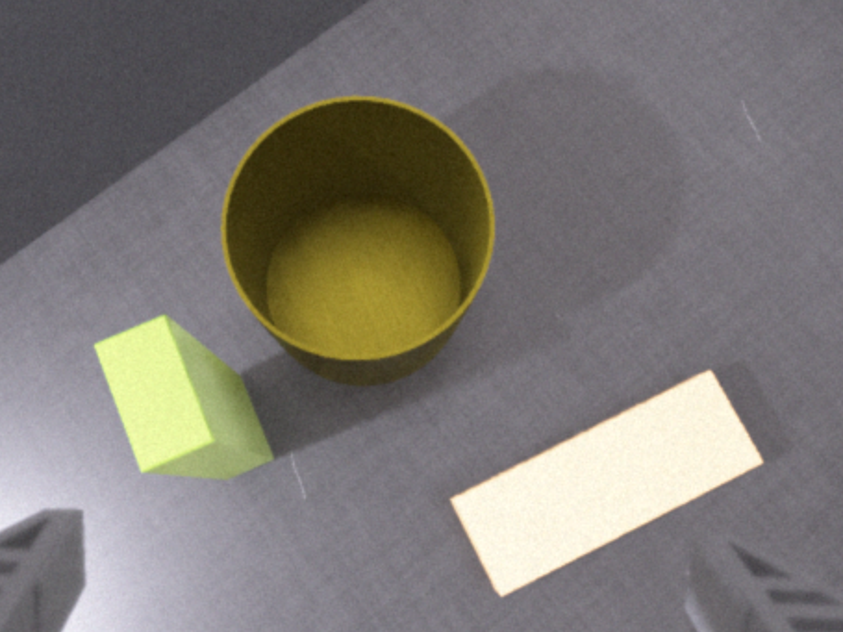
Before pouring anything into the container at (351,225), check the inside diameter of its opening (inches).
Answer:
4.3 inches
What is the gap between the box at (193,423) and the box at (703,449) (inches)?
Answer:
3.7 inches
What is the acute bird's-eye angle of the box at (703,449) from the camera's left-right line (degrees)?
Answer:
27 deg
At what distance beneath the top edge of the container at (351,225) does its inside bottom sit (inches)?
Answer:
4.8 inches
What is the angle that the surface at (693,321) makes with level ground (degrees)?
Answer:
0 deg
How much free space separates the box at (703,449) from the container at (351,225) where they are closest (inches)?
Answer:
2.6 inches
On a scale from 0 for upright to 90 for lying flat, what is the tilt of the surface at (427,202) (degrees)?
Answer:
3 deg
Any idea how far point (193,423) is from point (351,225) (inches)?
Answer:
8.6 inches
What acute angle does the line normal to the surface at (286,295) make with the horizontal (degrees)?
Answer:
90 deg
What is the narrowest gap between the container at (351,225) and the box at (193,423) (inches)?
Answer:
1.0 inches
